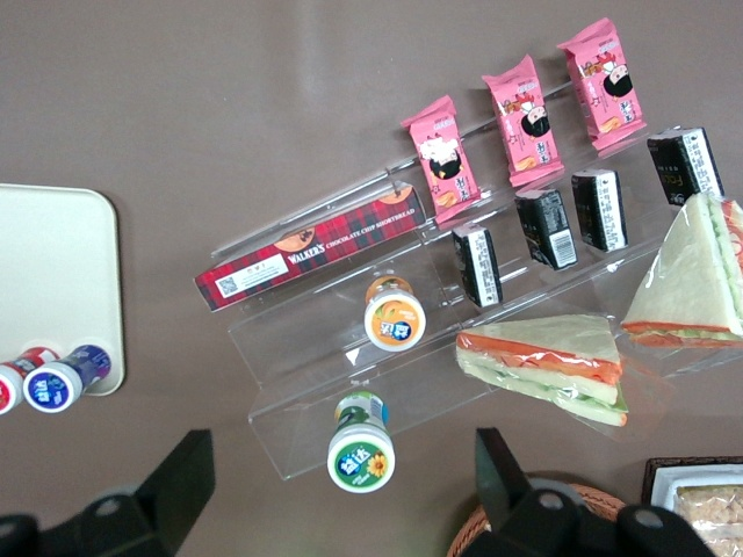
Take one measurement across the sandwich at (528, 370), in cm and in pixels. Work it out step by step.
Actual size ≈ 13.5 cm
Edges: (462, 370), (621, 370)
Size in pixels = 621 - 462 = 159 px
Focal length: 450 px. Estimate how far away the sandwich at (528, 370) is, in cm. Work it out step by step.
Distance from the camera = focal length · actual size / size in pixels = 450 · 13.5 / 159 = 38.2 cm
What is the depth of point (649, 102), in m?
0.53
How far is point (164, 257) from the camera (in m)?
0.55
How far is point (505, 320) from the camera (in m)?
0.45
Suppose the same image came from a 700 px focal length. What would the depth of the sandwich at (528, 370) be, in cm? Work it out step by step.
Distance from the camera = focal length · actual size / size in pixels = 700 · 13.5 / 159 = 59.4 cm
